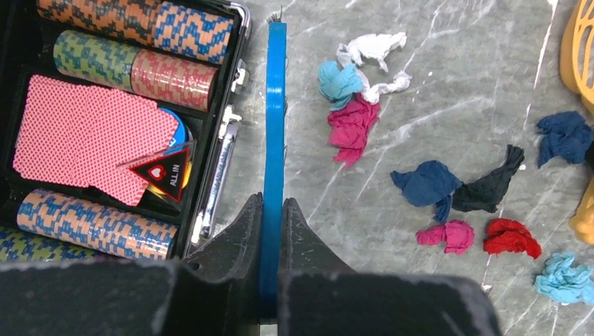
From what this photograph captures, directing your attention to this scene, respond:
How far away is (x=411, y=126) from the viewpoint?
33.1cm

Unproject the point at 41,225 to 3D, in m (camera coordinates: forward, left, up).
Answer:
(0.288, 0.219, -0.049)

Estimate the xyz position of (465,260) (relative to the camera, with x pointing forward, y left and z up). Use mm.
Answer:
(340, -166, -91)

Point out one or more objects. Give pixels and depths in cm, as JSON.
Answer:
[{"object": "blue brush", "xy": [275, 113], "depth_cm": 12.0}, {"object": "paper scraps", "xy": [448, 188], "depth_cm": 31.5}]

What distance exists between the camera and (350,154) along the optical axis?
0.32 metres

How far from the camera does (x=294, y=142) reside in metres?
0.33

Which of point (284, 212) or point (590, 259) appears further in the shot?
point (590, 259)

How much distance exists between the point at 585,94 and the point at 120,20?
0.41m

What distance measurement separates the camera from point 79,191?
31.0 cm

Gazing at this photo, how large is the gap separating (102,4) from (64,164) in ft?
0.48

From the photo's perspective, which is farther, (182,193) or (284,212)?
(182,193)

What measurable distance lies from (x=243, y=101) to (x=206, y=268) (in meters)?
0.27

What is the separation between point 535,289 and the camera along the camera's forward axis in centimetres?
34.3

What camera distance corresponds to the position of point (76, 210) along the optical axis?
0.961ft

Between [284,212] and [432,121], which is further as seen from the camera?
[432,121]

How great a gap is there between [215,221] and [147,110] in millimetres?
121

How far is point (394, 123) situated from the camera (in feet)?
1.09

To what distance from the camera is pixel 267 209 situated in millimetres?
121
